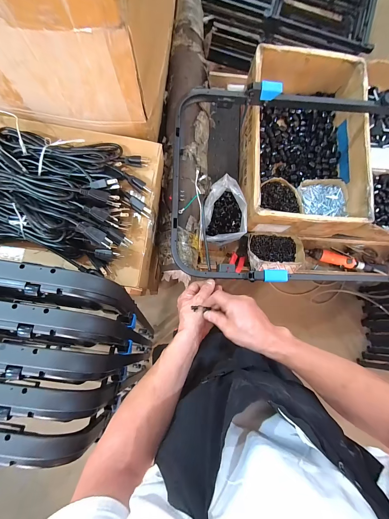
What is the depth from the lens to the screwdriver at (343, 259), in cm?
83.5
